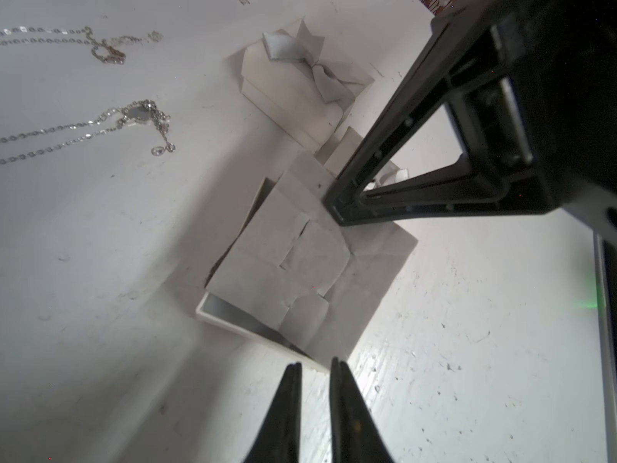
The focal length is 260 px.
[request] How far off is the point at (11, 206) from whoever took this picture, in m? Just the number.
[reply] 0.123
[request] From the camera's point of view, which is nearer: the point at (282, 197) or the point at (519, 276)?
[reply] point at (282, 197)
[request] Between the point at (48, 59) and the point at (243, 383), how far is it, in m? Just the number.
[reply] 0.204
